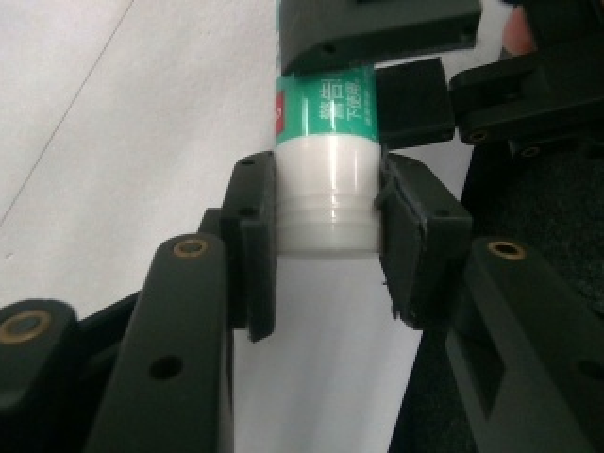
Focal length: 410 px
- which farther the spot at <506, 399> or the spot at <336, 410>: The spot at <336, 410>
- the spot at <569, 161>-the spot at <150, 144> closer to camera: The spot at <150, 144>
- the spot at <567, 48>-the spot at <25, 268> closer to camera: The spot at <567, 48>
